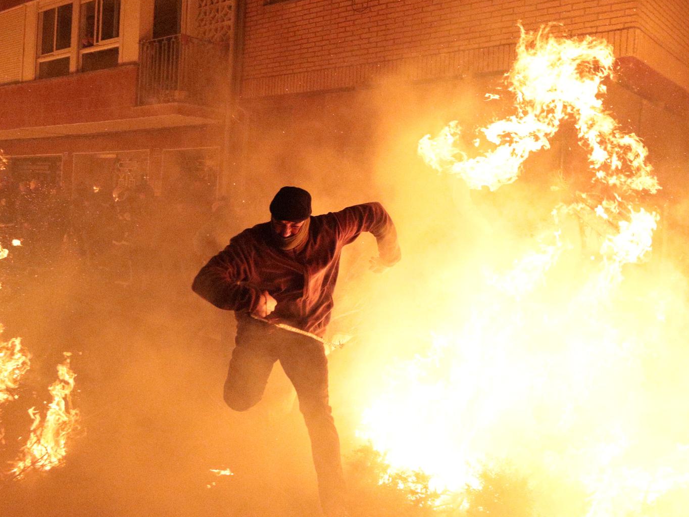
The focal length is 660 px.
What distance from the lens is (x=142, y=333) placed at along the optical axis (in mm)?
7753

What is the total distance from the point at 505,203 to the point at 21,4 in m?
13.8

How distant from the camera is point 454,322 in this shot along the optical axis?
5.95 m

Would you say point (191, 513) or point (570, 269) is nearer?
point (191, 513)

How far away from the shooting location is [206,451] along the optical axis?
4.96m

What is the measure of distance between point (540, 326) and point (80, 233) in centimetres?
856

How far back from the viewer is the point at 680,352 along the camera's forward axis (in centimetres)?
543

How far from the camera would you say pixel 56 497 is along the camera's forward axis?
4319 mm

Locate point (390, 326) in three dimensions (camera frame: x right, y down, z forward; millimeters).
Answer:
(452, 656, 6455)

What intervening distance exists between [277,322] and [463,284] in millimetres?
3048

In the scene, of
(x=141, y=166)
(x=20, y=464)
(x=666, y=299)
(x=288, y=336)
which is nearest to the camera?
(x=288, y=336)

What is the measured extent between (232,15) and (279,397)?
7604 millimetres

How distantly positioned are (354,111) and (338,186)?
1065 mm

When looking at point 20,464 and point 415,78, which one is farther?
point 415,78

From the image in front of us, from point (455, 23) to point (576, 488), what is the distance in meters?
5.79

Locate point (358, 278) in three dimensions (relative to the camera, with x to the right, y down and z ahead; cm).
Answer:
(15, 20, 670)

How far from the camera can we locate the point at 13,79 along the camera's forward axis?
16.1m

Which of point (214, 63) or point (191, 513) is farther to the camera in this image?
point (214, 63)

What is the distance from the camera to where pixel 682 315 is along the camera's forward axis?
234 inches

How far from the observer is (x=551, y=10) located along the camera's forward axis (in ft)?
23.0

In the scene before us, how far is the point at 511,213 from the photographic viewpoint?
23.0 feet

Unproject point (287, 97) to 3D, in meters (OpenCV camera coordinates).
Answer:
(-0.86, -2.46, 10.13)

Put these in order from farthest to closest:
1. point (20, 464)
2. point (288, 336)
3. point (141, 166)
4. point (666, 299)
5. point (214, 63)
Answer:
point (141, 166) > point (214, 63) > point (666, 299) > point (20, 464) > point (288, 336)
